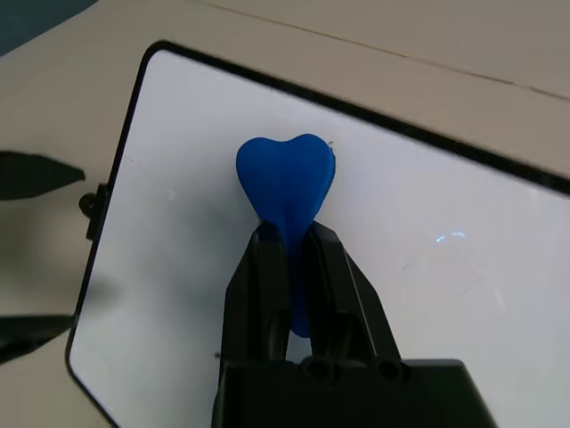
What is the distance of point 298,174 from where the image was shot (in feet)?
0.396

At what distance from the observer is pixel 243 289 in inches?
3.67

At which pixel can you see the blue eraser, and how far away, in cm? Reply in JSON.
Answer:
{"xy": [286, 179], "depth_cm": 12.2}

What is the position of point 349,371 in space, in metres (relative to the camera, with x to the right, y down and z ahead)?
(0.013, 0.029, 0.063)

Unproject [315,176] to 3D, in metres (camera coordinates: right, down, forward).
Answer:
(0.012, -0.012, 0.120)

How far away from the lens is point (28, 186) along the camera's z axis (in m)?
0.177

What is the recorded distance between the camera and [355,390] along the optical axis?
0.201 ft

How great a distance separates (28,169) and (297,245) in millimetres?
144

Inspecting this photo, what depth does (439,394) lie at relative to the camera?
0.063 meters

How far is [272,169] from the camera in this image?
124 millimetres

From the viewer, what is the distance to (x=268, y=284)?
0.294 ft

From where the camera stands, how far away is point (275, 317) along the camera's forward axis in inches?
3.22
